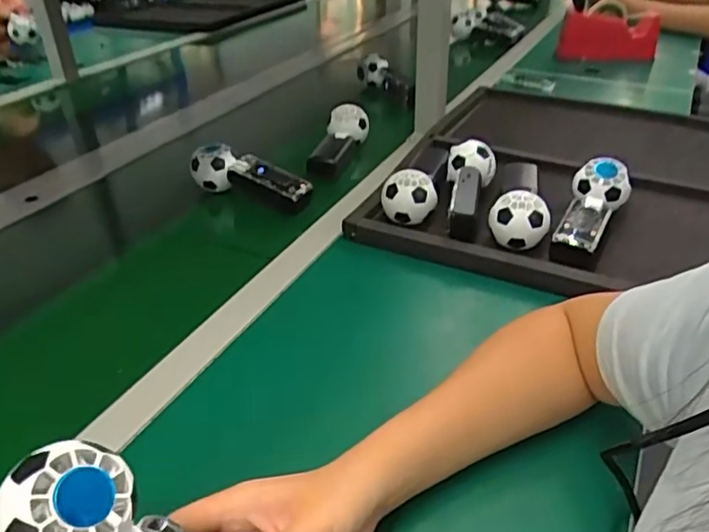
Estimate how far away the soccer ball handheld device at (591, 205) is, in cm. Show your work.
Edges: (612, 157), (578, 249)
True size ≈ 11.0 cm
Apparent size = √((612 - 578)² + (249 - 157)²) = 98 px
Focal length ≈ 600 px
Depth = focal length × true size / apparent size = 600 × 11.0 / 98 = 67.3 cm
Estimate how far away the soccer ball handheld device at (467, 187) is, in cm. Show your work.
Edges: (471, 139), (471, 241)
True size ≈ 12.0 cm
Apparent size = 241 - 139 = 102 px
Depth = focal length × true size / apparent size = 600 × 12.0 / 102 = 70.6 cm
